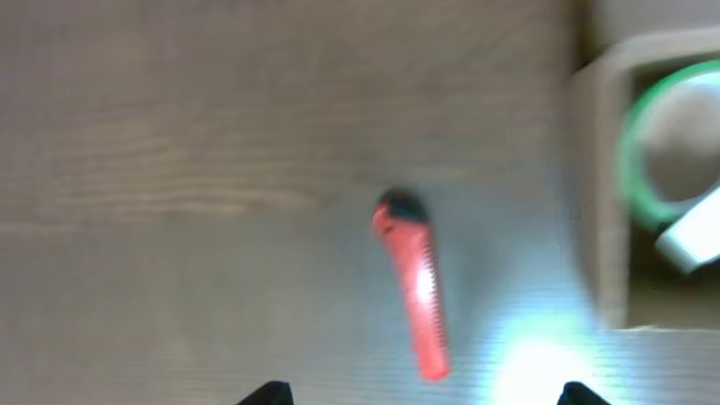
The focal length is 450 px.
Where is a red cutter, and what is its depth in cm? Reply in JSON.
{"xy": [403, 228], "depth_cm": 31.8}
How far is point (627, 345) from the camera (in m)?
0.329
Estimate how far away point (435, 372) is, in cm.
35.1
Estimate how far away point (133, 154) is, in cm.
35.7
